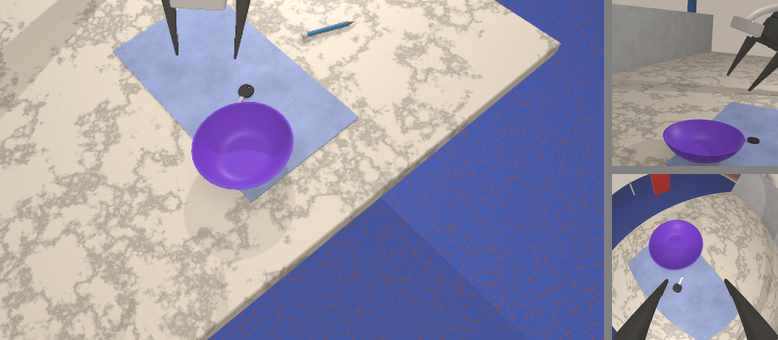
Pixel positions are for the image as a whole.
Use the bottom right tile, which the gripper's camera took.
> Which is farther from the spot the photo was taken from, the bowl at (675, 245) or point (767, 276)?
That's point (767, 276).
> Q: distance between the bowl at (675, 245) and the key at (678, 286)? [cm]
Straight line: 12.4 cm.
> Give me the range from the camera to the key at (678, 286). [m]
I'd say 0.203 m.
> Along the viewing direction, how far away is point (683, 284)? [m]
It's 0.209 m away.
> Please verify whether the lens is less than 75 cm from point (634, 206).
Nope
